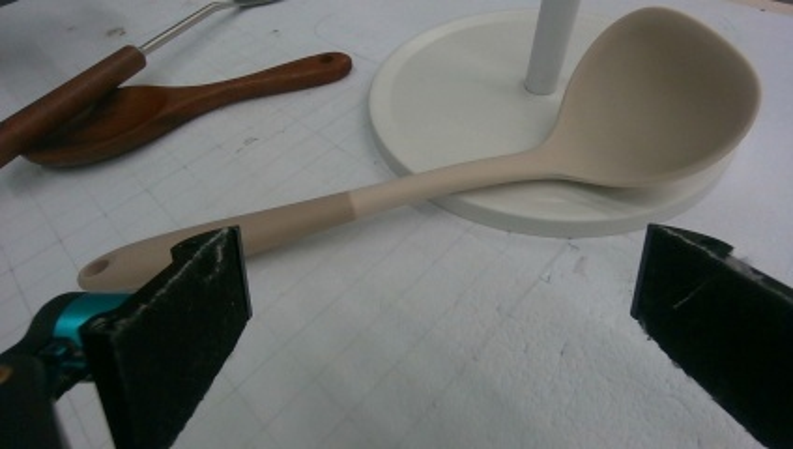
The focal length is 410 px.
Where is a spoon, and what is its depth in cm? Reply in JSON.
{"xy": [141, 111], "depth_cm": 26.5}
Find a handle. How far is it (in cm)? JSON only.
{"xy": [122, 270], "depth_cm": 17.8}
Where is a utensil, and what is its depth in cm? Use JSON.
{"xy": [51, 111], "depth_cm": 24.4}
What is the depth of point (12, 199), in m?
0.237
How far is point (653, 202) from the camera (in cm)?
18.2
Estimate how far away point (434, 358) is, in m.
0.159
